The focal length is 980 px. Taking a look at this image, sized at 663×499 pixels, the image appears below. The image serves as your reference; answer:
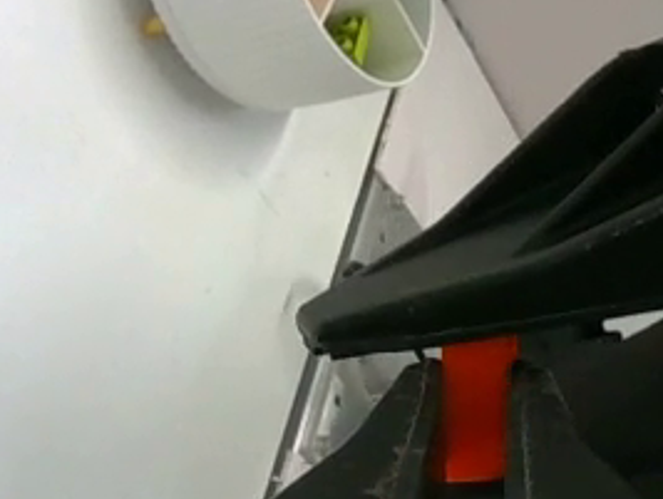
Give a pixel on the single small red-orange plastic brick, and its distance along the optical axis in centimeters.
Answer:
(480, 408), 14.3 centimeters

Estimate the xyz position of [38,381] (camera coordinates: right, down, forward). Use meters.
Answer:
(-0.112, 0.052, 0.409)

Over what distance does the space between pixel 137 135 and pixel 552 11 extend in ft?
1.335

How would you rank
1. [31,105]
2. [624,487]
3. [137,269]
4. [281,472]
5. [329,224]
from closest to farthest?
[624,487], [31,105], [137,269], [281,472], [329,224]

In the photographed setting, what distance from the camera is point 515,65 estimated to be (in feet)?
2.657

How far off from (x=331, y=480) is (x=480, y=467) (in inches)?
1.98

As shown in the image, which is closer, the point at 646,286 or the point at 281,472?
the point at 646,286

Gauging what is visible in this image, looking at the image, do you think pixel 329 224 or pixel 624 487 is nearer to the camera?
pixel 624 487

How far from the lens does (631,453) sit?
0.447 ft

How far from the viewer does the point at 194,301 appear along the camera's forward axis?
491 mm

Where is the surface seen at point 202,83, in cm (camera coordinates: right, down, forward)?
(-6.3, -8.5, 52.0)

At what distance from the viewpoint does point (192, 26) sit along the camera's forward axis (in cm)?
46.9

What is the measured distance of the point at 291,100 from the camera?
1.649 ft

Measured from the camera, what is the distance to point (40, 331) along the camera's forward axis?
41.4 cm

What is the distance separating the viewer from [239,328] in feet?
1.689

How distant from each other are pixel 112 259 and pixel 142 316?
30 millimetres

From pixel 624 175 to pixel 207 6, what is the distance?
0.344m

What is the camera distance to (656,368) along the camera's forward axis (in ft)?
0.508
